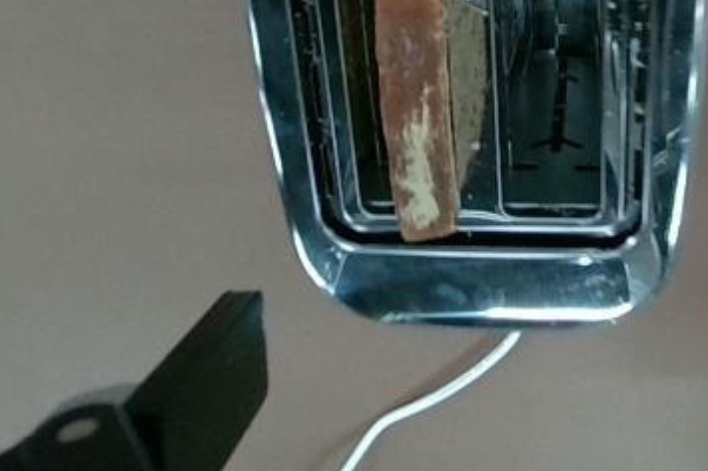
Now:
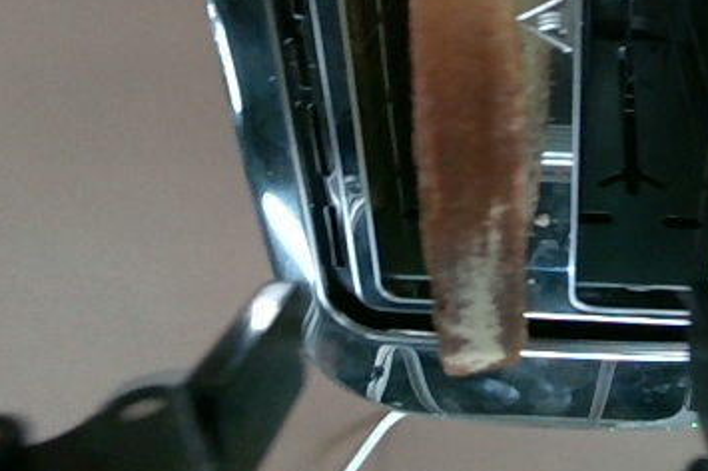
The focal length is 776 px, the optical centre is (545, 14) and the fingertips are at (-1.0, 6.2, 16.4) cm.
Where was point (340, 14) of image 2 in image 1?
out of view
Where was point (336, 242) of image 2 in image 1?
[328, 175]
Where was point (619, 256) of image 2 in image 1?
[539, 187]
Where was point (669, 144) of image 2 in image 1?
[587, 120]
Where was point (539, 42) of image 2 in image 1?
[465, 6]
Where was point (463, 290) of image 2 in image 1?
[407, 150]
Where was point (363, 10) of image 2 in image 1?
[351, 4]
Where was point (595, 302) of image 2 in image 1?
[518, 214]
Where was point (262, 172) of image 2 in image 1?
[276, 113]
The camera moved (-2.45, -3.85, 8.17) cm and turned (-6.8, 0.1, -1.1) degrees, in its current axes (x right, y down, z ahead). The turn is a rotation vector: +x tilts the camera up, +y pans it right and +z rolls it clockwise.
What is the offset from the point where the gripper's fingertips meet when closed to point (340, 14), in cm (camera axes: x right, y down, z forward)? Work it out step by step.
Same point in image 1: out of view, so can't triangulate
Depth by eye: about 17.3 cm
Right of the camera = (x - centre x) * depth / focal length = (340 - 545) * 17.3 / 776 = -4.6 cm
Down from the camera = (y - centre y) * depth / focal length = (14 - 14) * 17.3 / 776 = 0.0 cm
Offset = (right, down, depth) - fingertips = (-4.6, 0.0, 17.3) - (-1.0, 6.2, 16.4) = (-3.6, -6.2, 0.9) cm
Between the fingers? no
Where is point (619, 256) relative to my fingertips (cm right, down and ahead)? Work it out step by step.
Same point in image 1: (539, 187)
Lens distortion: small
With the camera's turn undone = (539, 187) rotated by (6.8, -0.1, 1.1) degrees = (535, 92)
Disparity in y = 92 - 256 = -164 px
Pixels from centre = 92 - 14 = 78 px
Depth = (focal length * move down - pixels from centre * move ahead) / disparity = (776 * (-3.85) - 78 * 8.17) / (-164) = (-2987.6 - 637.26) / (-164) = -3624.86 / (-164) = 22.1 cm
Right of the camera = (x - centre x) * depth / focal length = (619 - 545) * 22.1 / 776 = 2.1 cm
Down from the camera = (y - centre y) * depth / focal length = (256 - 14) * 22.1 / 776 = 6.9 cm
Offset = (right, down, depth) - fingertips = (2.1, 6.9, 22.1) - (-1.0, 6.2, 16.4) = (3.1, 0.7, 5.7) cm
Between the fingers? no
